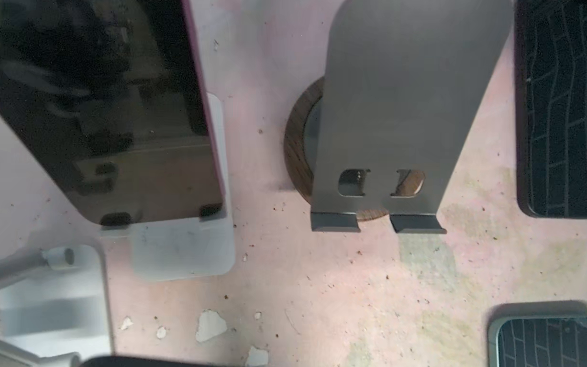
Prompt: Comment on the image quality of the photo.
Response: somewhat soft and grainy

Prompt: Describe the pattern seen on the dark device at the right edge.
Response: brick-like grid of lines

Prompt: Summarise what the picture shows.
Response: Several phone-like devices and stands, including a grey metal one over a round wooden piece, sit on a worn pale pink surface.

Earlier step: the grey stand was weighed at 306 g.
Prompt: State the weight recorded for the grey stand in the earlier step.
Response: 306 g

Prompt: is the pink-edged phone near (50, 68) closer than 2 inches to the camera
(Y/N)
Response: N

